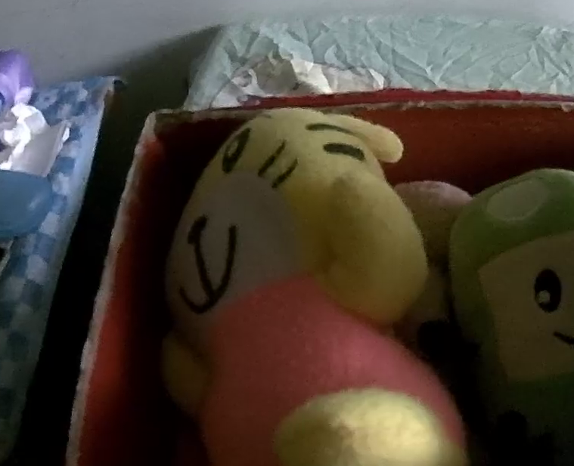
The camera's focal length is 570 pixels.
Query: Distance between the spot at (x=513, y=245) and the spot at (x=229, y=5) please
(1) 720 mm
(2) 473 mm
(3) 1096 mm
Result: (2)
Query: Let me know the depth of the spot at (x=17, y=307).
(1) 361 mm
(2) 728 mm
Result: (1)
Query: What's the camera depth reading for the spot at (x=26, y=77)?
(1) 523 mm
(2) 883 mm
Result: (1)
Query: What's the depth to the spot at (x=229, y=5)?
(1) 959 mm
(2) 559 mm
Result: (2)
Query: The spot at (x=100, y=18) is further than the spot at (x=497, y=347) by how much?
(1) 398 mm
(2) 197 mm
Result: (1)
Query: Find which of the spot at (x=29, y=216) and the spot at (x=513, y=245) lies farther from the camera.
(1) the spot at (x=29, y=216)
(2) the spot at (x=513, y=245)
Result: (1)
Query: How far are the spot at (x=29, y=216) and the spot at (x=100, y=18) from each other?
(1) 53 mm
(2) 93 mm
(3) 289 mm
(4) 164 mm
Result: (3)
